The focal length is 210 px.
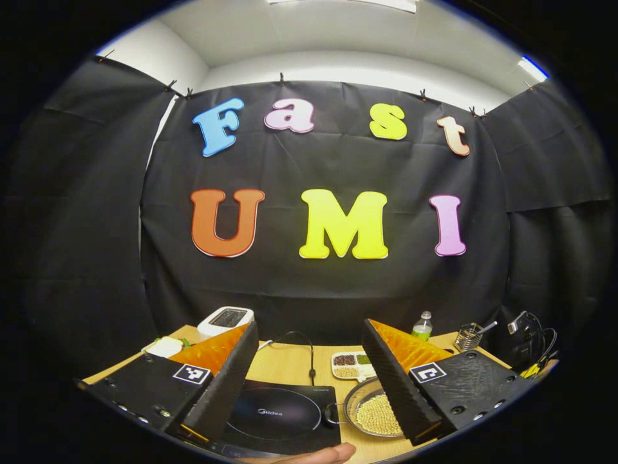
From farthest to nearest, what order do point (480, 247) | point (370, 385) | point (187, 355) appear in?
point (480, 247)
point (370, 385)
point (187, 355)

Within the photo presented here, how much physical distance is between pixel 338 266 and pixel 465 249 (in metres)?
0.56

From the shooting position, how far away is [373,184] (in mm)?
749

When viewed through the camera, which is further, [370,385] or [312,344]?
[312,344]

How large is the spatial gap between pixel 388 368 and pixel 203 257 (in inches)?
30.12

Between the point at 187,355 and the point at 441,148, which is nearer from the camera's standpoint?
the point at 187,355

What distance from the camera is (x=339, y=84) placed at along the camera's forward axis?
77.7 cm

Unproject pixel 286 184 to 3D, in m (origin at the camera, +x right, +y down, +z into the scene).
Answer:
(-0.082, -0.198, 0.737)

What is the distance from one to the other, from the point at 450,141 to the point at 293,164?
2.562ft

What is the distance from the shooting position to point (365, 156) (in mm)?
751

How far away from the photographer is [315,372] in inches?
17.29

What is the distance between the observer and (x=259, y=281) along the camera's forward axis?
28.17 inches

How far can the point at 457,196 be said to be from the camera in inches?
28.26

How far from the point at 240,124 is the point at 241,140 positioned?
10.1cm

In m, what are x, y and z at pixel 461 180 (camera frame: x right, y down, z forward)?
(0.688, -0.269, 0.721)

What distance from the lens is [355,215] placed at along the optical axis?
0.73 m

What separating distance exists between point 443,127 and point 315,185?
782 millimetres

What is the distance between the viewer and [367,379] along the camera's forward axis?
0.39 metres

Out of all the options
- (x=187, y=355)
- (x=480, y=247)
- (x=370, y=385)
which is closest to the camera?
(x=187, y=355)

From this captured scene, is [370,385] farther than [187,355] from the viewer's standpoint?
Yes

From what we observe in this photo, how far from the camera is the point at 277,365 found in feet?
1.57

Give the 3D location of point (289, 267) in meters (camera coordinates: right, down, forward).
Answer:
(-0.070, 0.142, 0.722)

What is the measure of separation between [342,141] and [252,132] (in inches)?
14.57
